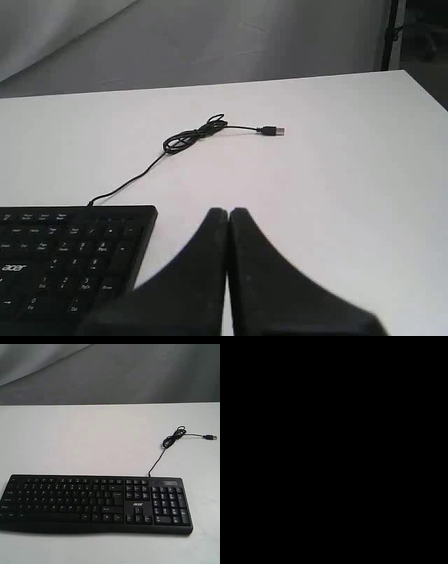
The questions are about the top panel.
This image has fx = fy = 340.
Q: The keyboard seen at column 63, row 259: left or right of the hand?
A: Horizontally, the keyboard seen at column 63, row 259 is offset from the gripper to the left.
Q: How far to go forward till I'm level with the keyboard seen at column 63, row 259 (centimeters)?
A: Measured along the approach axis, the fingertips are short of the keyboard seen at column 63, row 259 by 14.8 centimeters.
